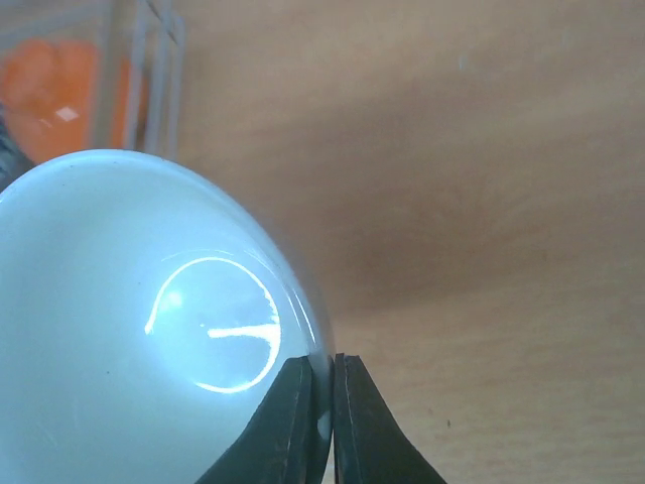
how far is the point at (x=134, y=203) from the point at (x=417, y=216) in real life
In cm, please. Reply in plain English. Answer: As the crow flies, the point at (x=417, y=216) to the point at (x=134, y=203) is 18.0 centimetres.
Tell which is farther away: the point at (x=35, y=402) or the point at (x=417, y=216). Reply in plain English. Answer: Out of the point at (x=35, y=402) and the point at (x=417, y=216), the one further from the camera is the point at (x=417, y=216).
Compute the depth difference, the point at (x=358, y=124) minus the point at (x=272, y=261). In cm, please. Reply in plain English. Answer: Along the viewing axis, the point at (x=358, y=124) lies beyond the point at (x=272, y=261) by 20.0 centimetres.
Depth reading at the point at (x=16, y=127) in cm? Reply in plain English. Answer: The depth of the point at (x=16, y=127) is 29.3 centimetres.
